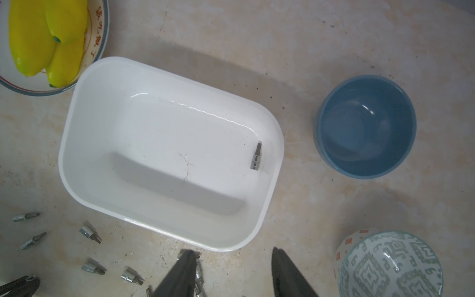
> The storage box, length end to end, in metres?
0.242 m
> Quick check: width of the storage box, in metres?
0.163 m
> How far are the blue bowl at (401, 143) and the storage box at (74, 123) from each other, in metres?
0.389 m
